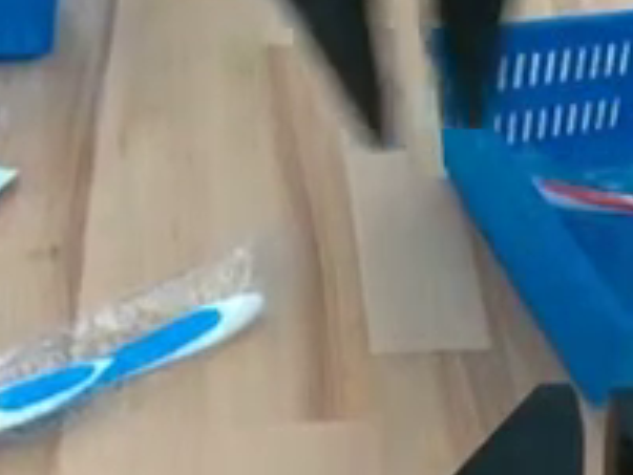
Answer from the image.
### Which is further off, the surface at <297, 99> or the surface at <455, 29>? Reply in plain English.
The surface at <297, 99>.

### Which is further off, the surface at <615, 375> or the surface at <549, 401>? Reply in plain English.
The surface at <615, 375>.

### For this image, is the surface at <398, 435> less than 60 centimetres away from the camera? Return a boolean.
True

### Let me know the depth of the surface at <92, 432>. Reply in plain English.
That's 31.3 centimetres.

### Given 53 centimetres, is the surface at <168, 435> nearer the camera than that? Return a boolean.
True

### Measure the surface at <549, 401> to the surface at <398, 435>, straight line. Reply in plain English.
Close to 22.2 centimetres.

